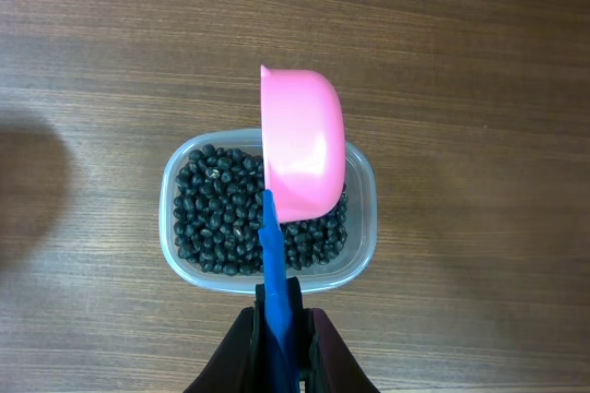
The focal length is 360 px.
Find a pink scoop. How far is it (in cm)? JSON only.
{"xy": [302, 109], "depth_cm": 13.7}
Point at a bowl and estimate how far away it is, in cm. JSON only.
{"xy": [321, 277], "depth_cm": 26.1}
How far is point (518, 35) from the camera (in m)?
0.378
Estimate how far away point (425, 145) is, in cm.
35.4
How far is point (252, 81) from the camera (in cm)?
34.8
